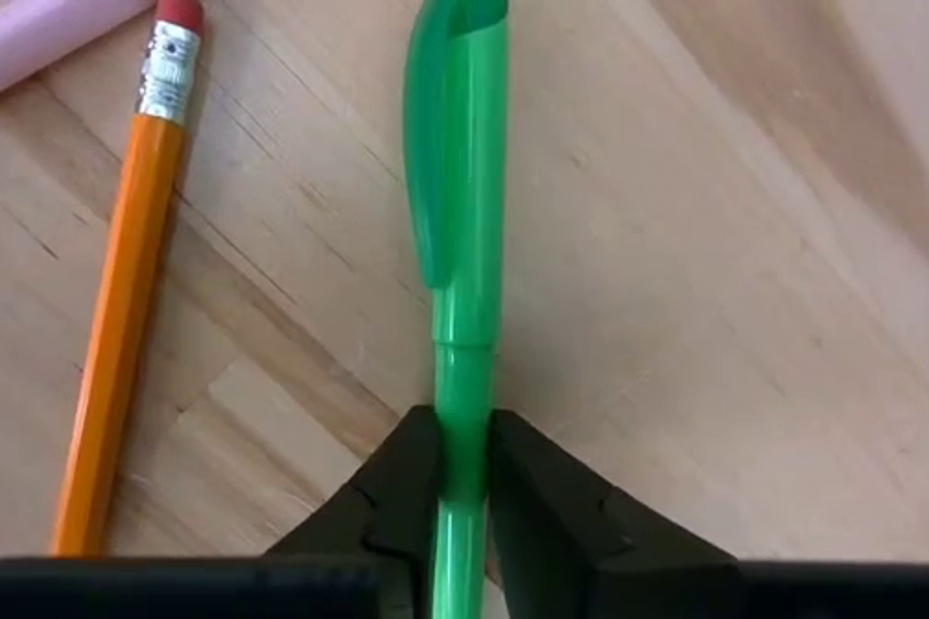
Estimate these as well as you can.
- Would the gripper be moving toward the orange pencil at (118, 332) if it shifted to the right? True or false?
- False
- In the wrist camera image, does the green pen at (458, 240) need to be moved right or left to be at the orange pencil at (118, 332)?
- Left
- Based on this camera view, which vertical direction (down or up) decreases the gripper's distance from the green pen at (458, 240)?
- Up
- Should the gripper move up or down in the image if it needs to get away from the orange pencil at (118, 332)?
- Down
